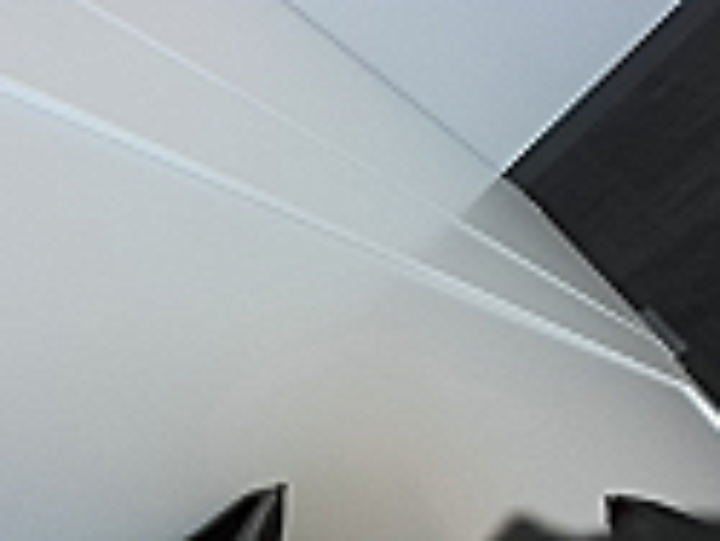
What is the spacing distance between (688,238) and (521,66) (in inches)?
18.67

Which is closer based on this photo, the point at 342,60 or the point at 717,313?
the point at 342,60

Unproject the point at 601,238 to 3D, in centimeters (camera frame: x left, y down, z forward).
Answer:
(-53.2, -6.9, 110.2)

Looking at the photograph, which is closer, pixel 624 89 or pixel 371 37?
pixel 371 37

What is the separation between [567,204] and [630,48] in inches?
13.63

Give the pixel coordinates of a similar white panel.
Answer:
(152, 330)

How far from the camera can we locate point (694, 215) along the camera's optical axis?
38.92 inches

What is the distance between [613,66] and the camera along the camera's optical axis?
3.559 feet

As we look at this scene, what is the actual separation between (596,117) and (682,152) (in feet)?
0.693

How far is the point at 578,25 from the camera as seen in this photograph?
977 millimetres

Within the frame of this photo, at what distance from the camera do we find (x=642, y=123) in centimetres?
109.0

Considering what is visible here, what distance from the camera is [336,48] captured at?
84.4 centimetres

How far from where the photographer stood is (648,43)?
1.068 m

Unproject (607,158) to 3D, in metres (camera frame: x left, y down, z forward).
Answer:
(-0.557, -0.252, 1.129)

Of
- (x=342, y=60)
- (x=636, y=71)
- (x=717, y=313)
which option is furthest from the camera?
(x=636, y=71)

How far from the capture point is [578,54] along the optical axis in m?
1.025

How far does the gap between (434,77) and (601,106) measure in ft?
1.486

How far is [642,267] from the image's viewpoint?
1033 millimetres
